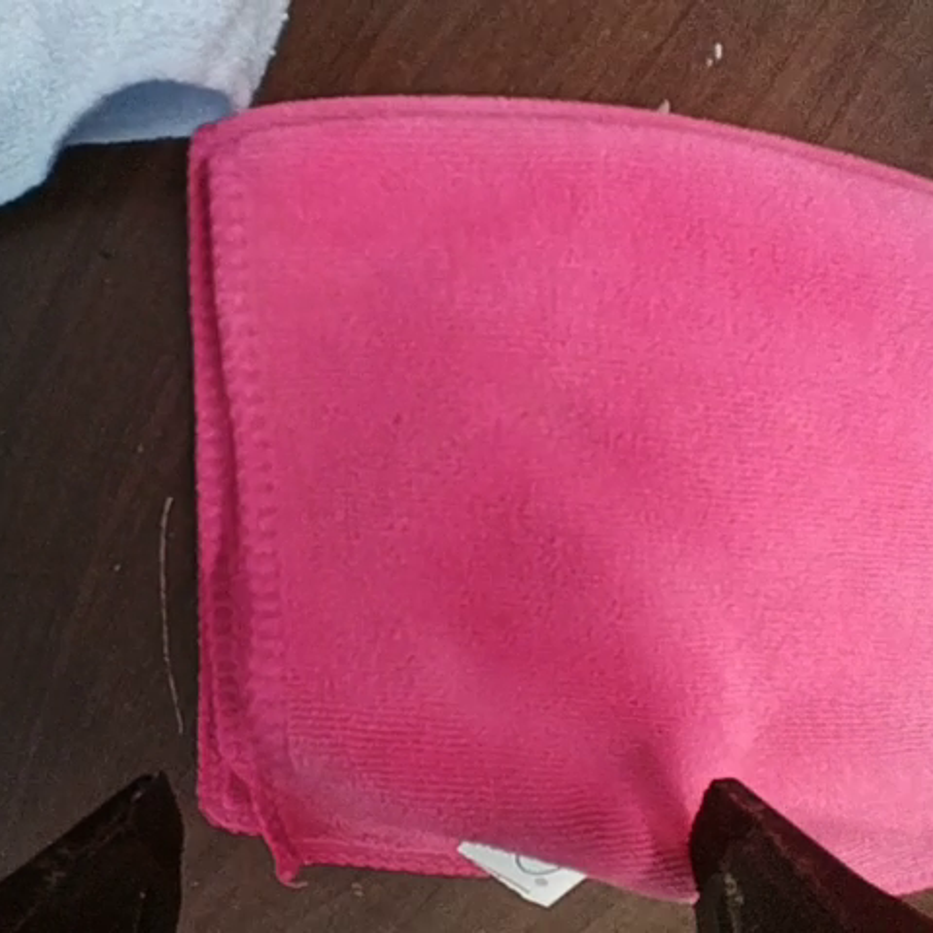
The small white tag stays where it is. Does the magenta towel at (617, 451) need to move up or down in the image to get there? down
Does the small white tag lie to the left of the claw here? no
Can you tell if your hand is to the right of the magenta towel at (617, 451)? no
